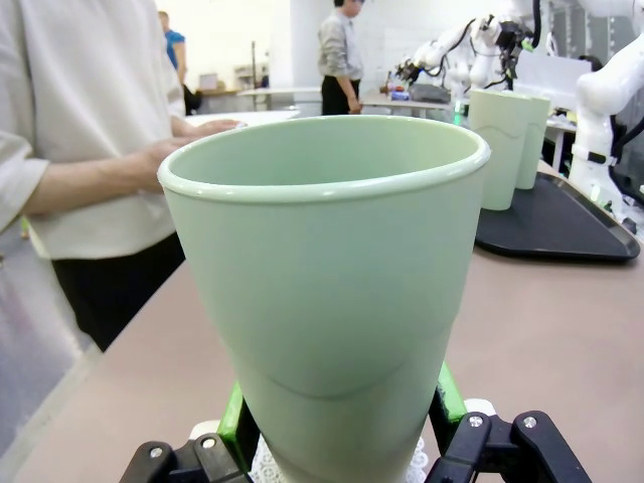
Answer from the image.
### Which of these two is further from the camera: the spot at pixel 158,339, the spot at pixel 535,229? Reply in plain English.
Comparing the spot at pixel 535,229 and the spot at pixel 158,339, the more distant object is the spot at pixel 535,229.

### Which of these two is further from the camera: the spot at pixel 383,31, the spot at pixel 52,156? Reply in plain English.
Comparing the spot at pixel 52,156 and the spot at pixel 383,31, the more distant object is the spot at pixel 383,31.

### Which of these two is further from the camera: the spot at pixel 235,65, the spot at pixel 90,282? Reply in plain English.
Comparing the spot at pixel 90,282 and the spot at pixel 235,65, the more distant object is the spot at pixel 235,65.

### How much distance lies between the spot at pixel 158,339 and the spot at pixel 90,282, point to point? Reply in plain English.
The real-world distance between the spot at pixel 158,339 and the spot at pixel 90,282 is approximately 12.6 in.

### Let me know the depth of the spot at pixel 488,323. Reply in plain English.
The spot at pixel 488,323 sits 10.6 in from the camera.

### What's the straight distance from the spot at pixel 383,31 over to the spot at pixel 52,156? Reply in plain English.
Going straight from the spot at pixel 383,31 to the spot at pixel 52,156 covers 201.8 in.

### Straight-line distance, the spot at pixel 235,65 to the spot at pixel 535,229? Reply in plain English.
The vector from the spot at pixel 235,65 to the spot at pixel 535,229 has a length of 201.0 in.

